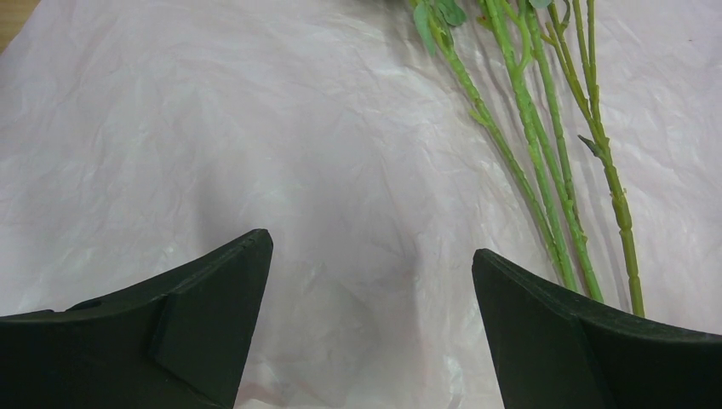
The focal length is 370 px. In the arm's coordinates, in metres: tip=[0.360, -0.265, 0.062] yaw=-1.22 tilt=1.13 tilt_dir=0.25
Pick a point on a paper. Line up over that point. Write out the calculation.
Paper: at (209, 119)
Going straight down, the gripper lands at: (349, 263)
Gap right in the picture ≈ -0.077 m
Gap up in the picture ≈ 0.070 m
Picture right, in the arm's axes = (cos(yaw), sin(yaw)) = (cos(-1.22), sin(-1.22)) = (0.344, -0.939)
Picture up, in the arm's axes = (-sin(yaw), cos(yaw)) = (0.939, 0.344)
Move = gap right × picture right + gap up × picture up = -0.077 × (0.344, -0.939) + 0.070 × (0.939, 0.344) = (0.039, 0.096) m
Goal = tip + move = (0.360, -0.265) + (0.039, 0.096) = (0.399, -0.169) m
Length of the move = √(0.039² + 0.096²) = 0.104 m
Lined up already (within 0.02 m)? 0.104 ≥ 0.02, so no
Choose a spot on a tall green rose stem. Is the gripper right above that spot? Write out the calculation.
Tall green rose stem: at (587, 104)
Going straight down, the gripper lands at: (349, 263)
Gap right in the picture ≈ 0.149 m
Gap up in the picture ≈ 0.107 m
Picture right, in the arm's axes = (cos(yaw), sin(yaw)) = (cos(-1.22), sin(-1.22)) = (0.344, -0.939)
Picture up, in the arm's axes = (-sin(yaw), cos(yaw)) = (0.939, 0.344)
Move = gap right × picture right + gap up × picture up = 0.149 × (0.344, -0.939) + 0.107 × (0.939, 0.344) = (0.152, -0.103) m
Goal = tip + move = (0.360, -0.265) + (0.152, -0.103) = (0.512, -0.368) m
Length of the move = √(0.152² + (-0.103)²) = 0.184 m
Lined up (within 0.02 m)? 0.184 ≥ 0.02, so no
